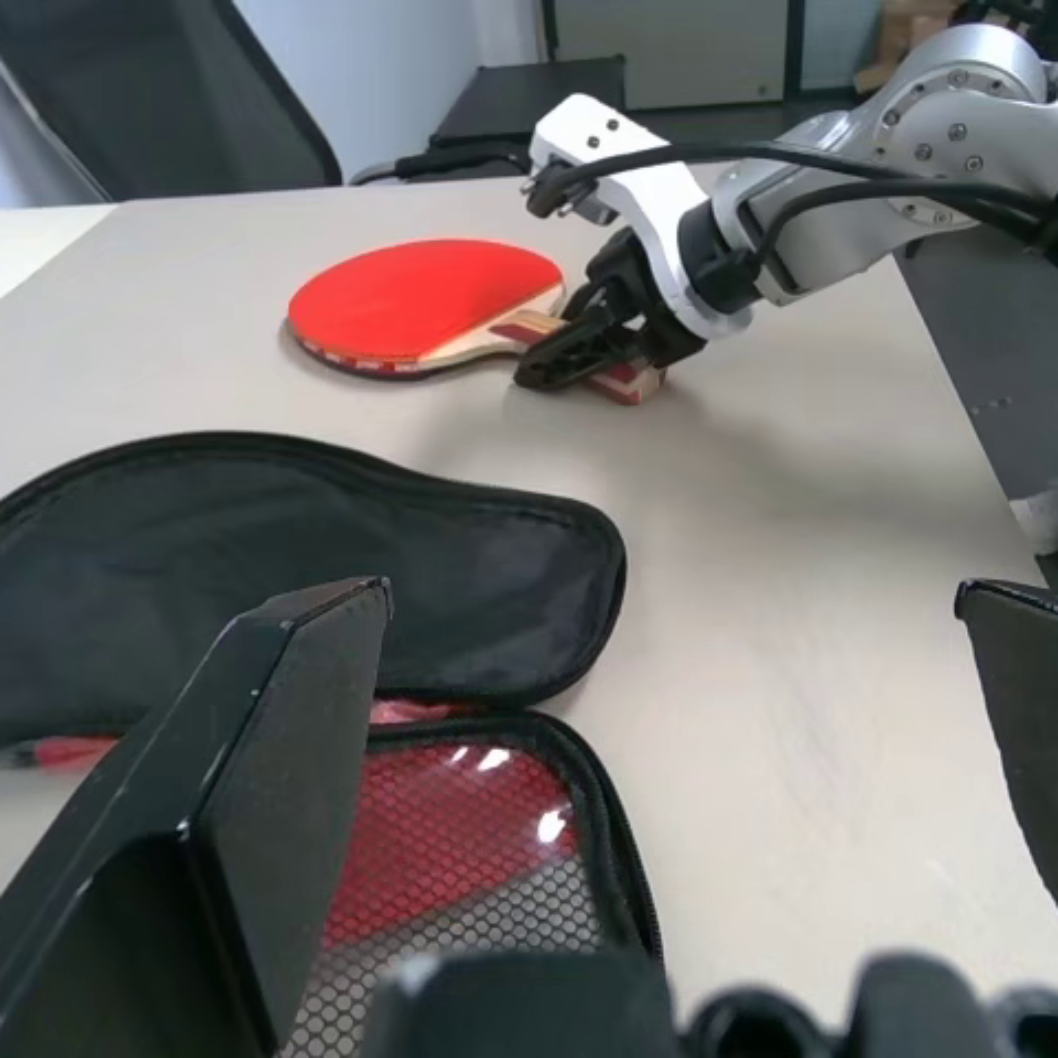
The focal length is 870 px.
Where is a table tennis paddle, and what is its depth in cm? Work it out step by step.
Pixel: (413, 309)
Edges: (291, 333), (562, 283)
Apparent size = sqrt((562 - 291)**2 + (333 - 283)**2) = 276 px
True size ~ 15.3 cm
Depth = focal length * true size / apparent size = 870 * 15.3 / 276 = 48.2 cm
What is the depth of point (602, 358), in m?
0.406
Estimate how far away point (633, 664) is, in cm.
28.6
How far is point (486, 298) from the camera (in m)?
0.491
